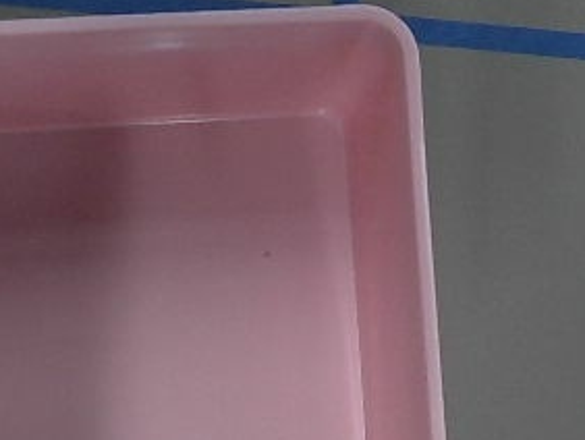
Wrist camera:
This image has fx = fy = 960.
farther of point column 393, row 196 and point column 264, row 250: point column 264, row 250
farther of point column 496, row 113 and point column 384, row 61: point column 496, row 113
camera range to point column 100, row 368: 35.4 cm
